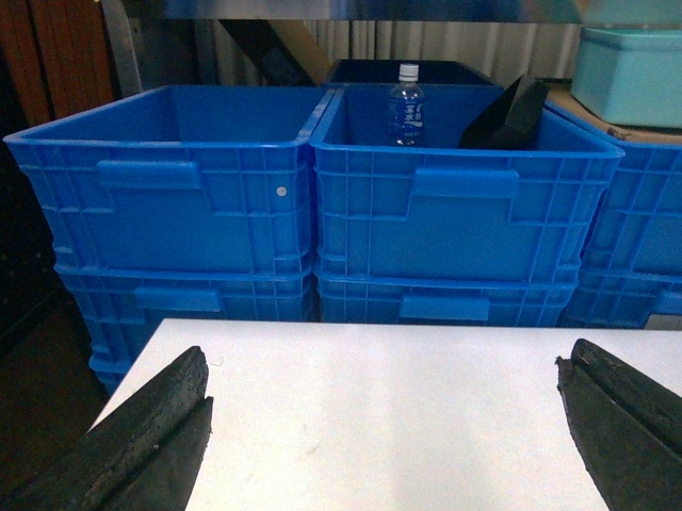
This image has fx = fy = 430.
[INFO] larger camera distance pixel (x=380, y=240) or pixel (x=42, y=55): pixel (x=42, y=55)
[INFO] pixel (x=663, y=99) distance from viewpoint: 51 cm
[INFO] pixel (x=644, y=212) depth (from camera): 49 cm
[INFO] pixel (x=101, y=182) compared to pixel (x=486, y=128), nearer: pixel (x=101, y=182)
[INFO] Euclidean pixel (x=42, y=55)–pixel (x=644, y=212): 97 cm
